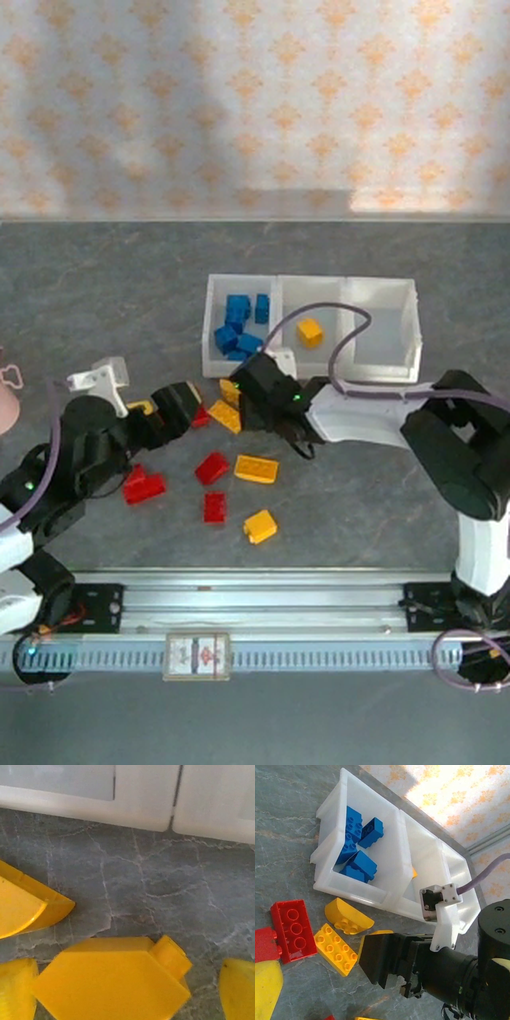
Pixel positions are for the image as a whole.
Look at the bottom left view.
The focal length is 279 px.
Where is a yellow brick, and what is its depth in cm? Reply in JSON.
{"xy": [111, 987], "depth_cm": 7.1}
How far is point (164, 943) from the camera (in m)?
0.08
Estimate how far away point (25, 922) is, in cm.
7.5
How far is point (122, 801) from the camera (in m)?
0.07
